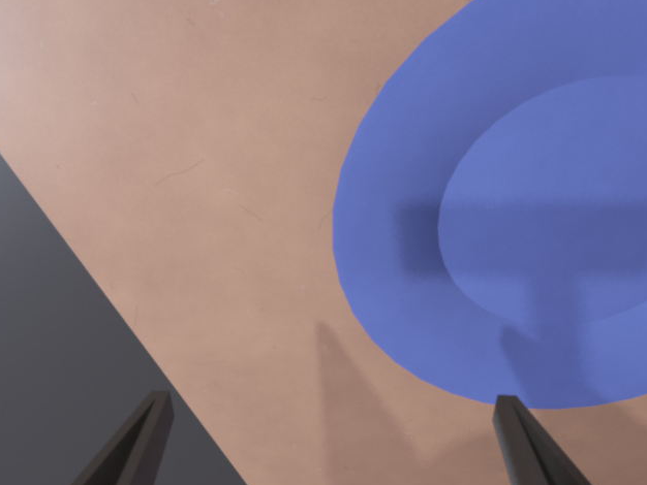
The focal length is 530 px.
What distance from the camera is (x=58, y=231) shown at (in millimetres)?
213

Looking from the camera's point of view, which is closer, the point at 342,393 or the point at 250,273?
the point at 250,273

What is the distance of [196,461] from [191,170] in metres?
0.18

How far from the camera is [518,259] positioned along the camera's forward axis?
0.675 ft

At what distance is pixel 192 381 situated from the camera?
0.26 metres

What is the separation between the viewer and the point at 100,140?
0.19 meters

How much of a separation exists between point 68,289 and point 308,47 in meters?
0.15

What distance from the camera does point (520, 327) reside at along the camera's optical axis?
0.731 ft

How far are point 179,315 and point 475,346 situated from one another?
12.9 centimetres

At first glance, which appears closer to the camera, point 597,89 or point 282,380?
point 597,89

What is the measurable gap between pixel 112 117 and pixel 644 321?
0.22m

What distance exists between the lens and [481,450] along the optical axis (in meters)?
0.27

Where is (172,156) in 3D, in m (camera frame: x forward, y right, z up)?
(0.192, -0.055, 0.032)

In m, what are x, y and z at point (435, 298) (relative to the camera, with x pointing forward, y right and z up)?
(0.212, 0.045, -0.023)

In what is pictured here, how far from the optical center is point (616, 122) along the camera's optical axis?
0.575ft

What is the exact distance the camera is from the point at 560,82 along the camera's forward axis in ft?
0.55

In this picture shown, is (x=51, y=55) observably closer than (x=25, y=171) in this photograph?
Yes

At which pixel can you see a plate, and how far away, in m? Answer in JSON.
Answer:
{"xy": [510, 203], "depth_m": 0.193}
